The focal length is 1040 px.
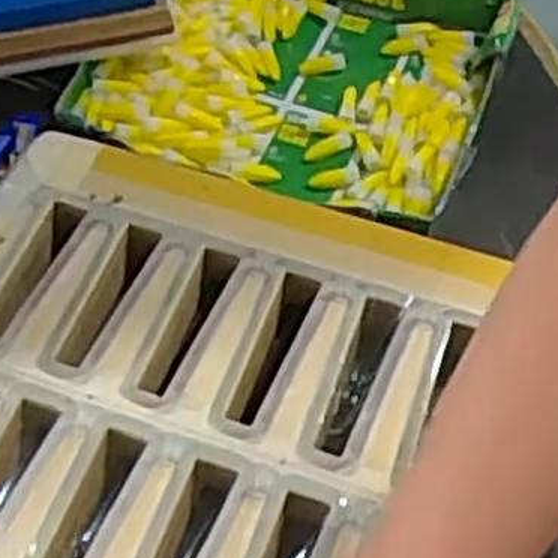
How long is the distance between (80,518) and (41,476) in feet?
0.096

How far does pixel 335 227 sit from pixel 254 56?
176 mm

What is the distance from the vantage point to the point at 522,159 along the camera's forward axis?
0.676m

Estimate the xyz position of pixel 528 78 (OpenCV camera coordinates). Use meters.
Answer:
(0.174, -0.139, 0.708)

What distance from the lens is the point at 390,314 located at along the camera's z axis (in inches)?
22.95

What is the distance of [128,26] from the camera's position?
0.683m

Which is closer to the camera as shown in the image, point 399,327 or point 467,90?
point 399,327

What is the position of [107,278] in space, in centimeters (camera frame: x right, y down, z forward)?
(-9.7, -0.1, 60.5)

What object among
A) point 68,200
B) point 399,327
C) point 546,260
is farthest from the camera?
point 68,200

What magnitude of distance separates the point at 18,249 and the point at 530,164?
0.325m

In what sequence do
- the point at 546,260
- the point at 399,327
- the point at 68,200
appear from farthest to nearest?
the point at 68,200
the point at 399,327
the point at 546,260

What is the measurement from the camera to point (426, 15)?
73.7 centimetres

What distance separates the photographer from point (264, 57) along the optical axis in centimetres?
72.1

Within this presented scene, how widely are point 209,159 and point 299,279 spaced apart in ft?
0.378

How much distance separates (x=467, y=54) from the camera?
0.709 meters

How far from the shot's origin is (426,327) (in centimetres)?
56.6

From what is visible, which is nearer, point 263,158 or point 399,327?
point 399,327

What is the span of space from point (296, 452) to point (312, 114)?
0.845 ft

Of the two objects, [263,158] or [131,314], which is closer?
[131,314]

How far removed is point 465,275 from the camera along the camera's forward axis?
1.920ft

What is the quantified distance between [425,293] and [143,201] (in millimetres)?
175

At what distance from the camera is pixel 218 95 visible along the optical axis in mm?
690

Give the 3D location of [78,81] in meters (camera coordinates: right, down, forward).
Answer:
(-0.133, -0.132, 0.696)
